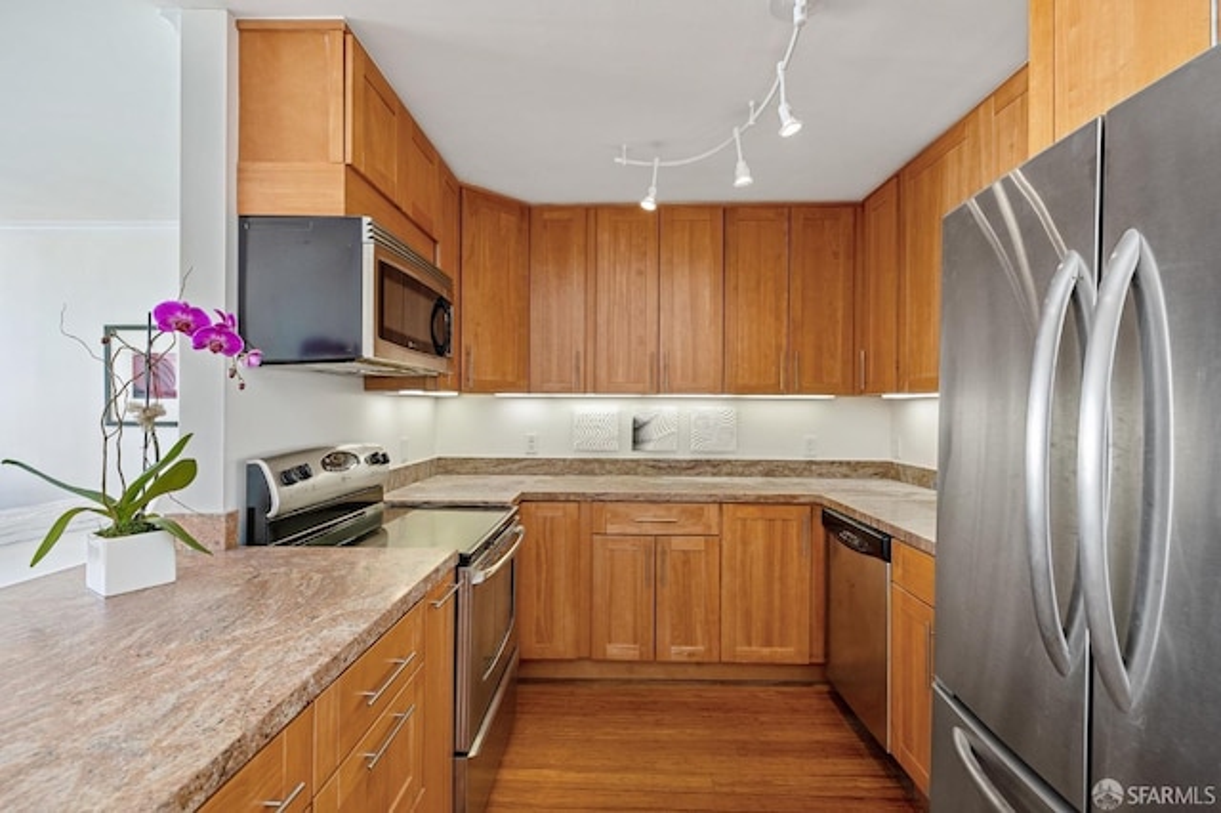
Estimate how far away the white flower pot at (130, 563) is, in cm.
122.4
